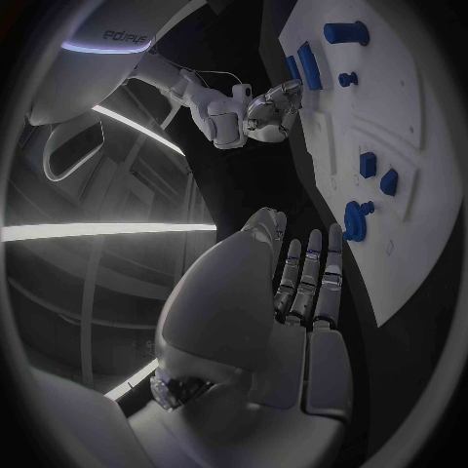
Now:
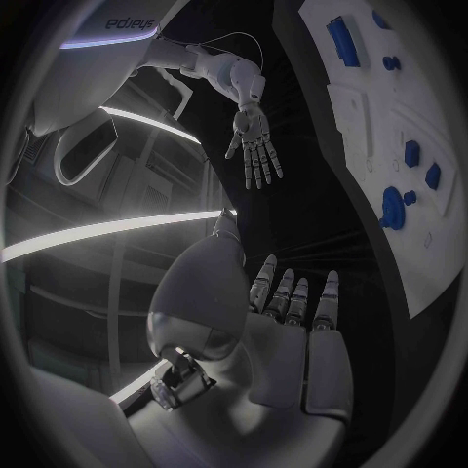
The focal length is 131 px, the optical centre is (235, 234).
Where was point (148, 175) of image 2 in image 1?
[131, 180]
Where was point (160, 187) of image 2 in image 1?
[142, 195]
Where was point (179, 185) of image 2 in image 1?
[161, 195]
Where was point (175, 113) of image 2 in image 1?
[162, 122]
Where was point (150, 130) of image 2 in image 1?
[137, 135]
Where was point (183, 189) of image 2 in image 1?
[165, 200]
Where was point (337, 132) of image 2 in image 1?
[308, 154]
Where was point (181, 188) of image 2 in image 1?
[163, 198]
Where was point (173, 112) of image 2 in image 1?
[160, 121]
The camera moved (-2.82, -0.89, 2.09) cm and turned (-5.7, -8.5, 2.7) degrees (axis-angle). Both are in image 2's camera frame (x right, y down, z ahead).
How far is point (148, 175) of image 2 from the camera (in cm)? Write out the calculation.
Match in image 1: (131, 180)
Lens distortion: too large to triangulate
Depth by eye ≈ 180.1 cm
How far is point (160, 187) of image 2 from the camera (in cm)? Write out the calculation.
Match in image 1: (142, 195)
Lens distortion: too large to triangulate
Depth by eye ≈ 196.1 cm
